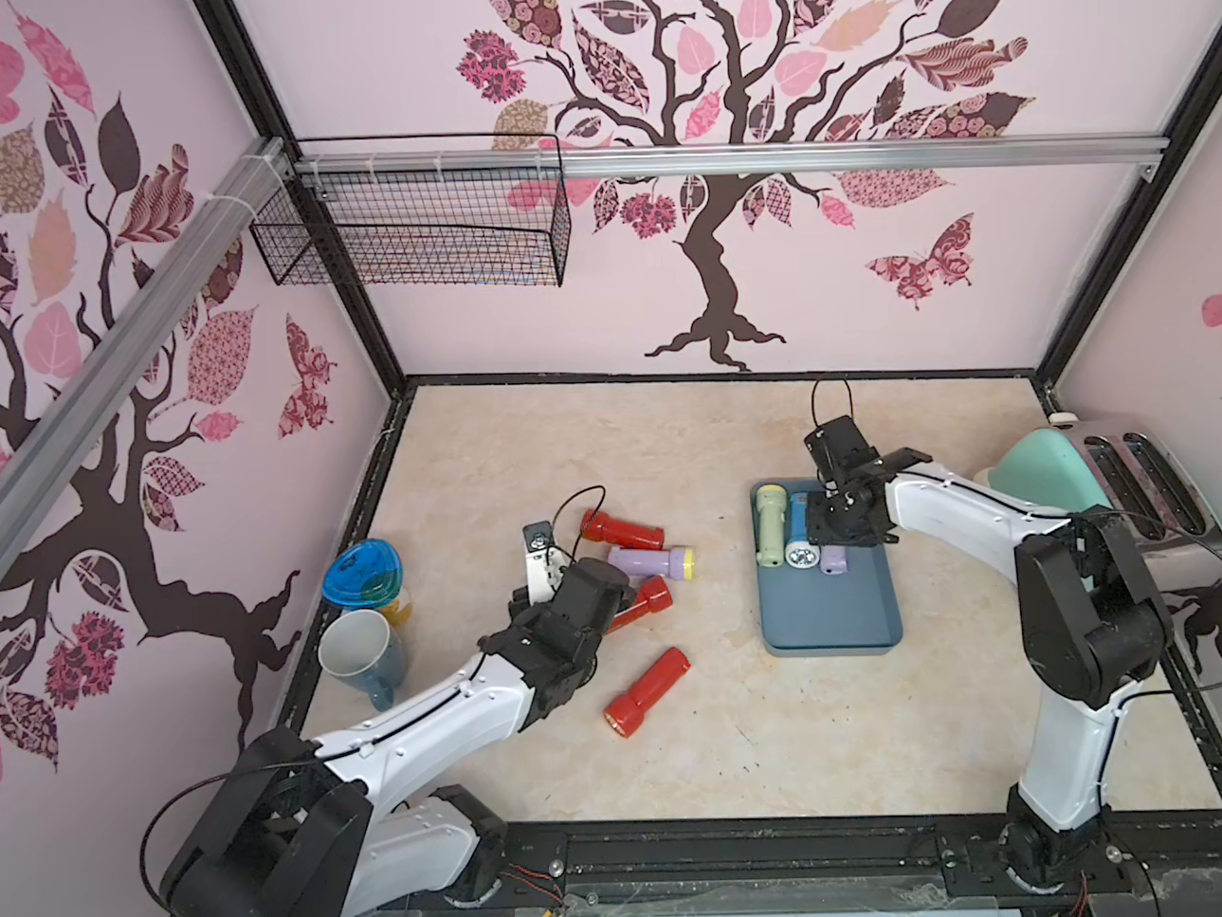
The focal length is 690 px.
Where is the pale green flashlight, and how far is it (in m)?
(767, 500), 1.020 m
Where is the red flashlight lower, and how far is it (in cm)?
(623, 718), 82.2 cm
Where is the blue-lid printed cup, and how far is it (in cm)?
(366, 574), 87.9 cm
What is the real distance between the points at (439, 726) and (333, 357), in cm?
75.7
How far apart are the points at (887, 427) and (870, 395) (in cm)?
8.1
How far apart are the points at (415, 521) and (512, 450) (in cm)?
18.7
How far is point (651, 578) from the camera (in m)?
0.96
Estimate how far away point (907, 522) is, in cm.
68.7
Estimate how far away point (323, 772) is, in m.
0.45
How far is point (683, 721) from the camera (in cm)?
86.1
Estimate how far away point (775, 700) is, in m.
0.88
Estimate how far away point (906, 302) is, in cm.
118.2
